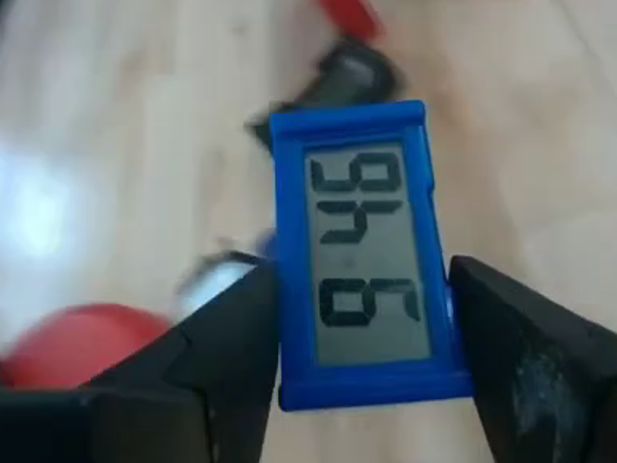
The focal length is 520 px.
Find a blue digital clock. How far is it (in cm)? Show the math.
Position in the image: (371, 344)
Endpoints: (349, 106), (376, 403)
Span in pixels = √((376 - 349)² + (403 - 106)²) = 298 px
Physical span ≈ 5.9 cm
Distance = focal length × physical span / span in pixels = 520 × 5.9 / 298 = 10.3 cm
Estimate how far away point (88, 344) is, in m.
0.204
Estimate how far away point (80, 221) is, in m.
0.294
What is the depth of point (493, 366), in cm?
8.5
